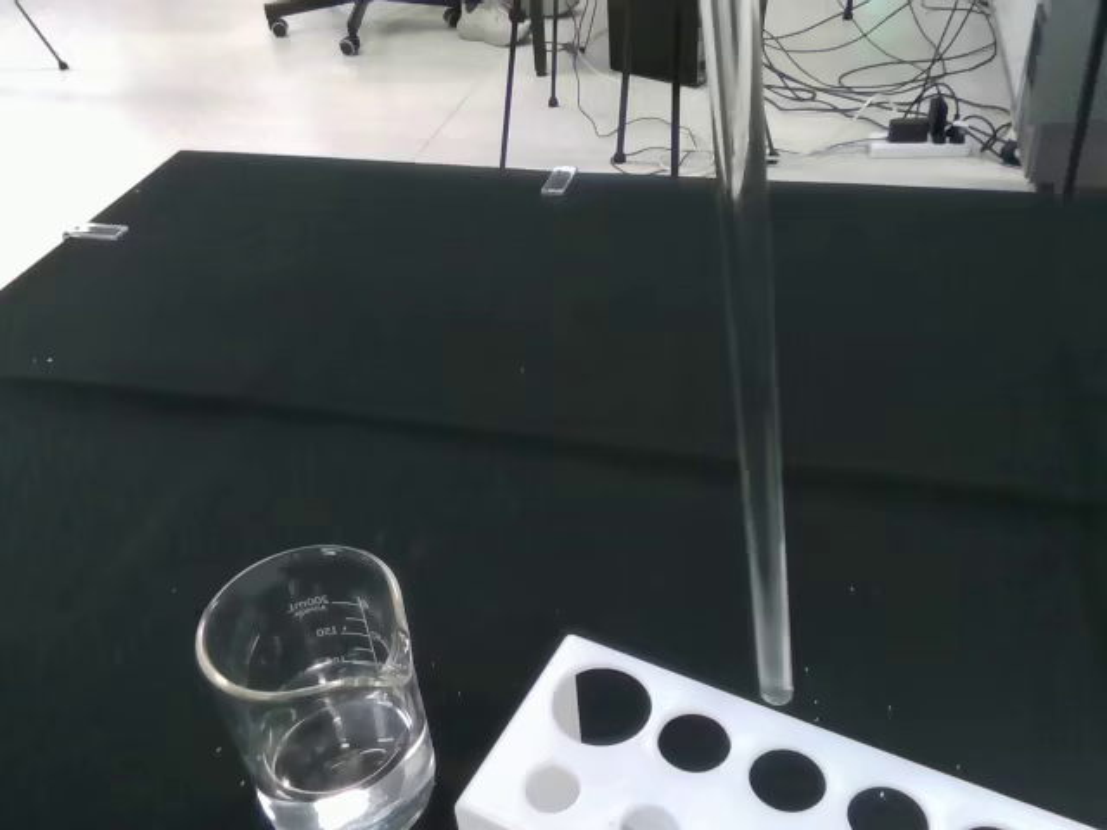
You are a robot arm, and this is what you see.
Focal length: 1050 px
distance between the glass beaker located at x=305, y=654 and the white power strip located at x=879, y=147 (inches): 101.2
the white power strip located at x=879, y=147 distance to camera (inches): 105.6
